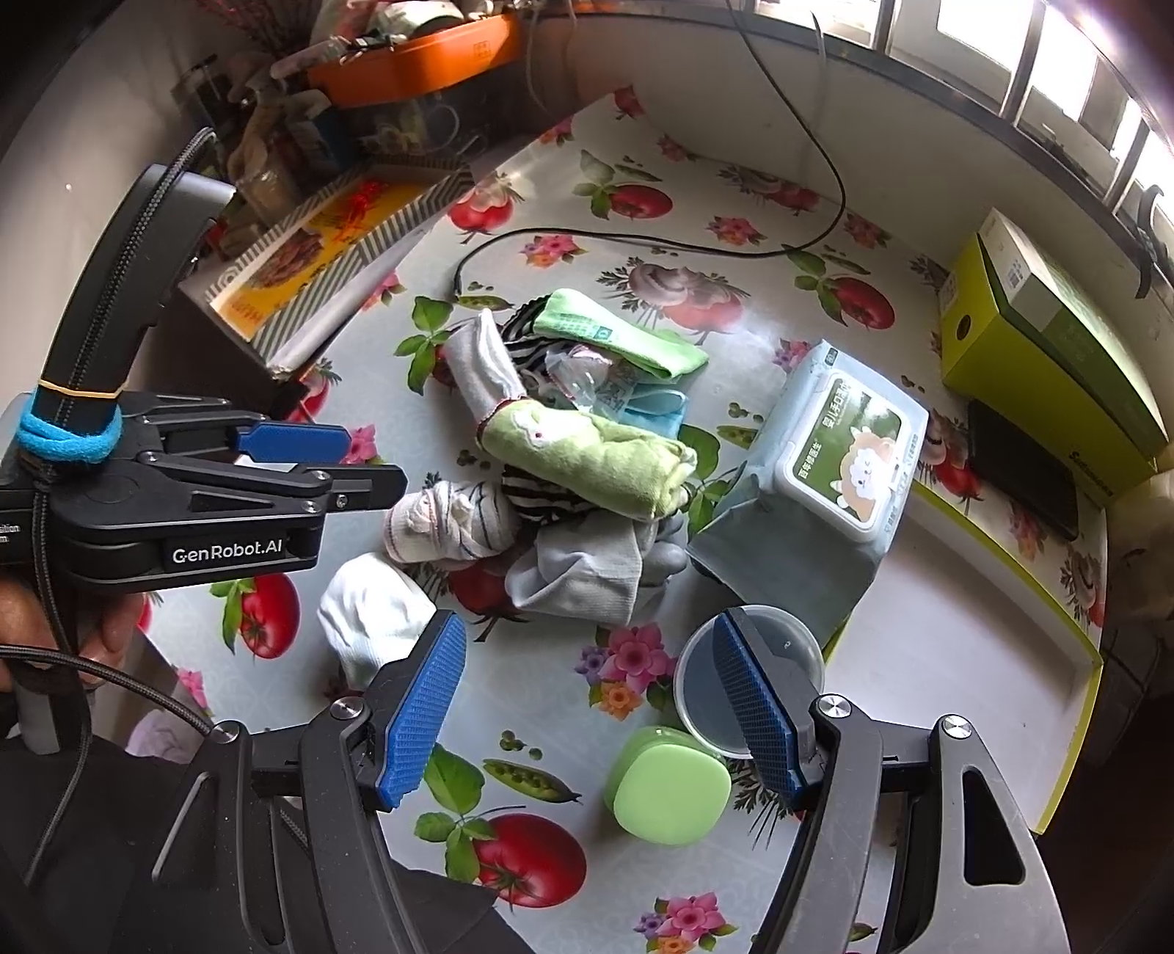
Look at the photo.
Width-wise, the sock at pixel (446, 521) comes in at 4.4 cm.
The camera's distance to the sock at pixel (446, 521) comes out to 23.6 cm.
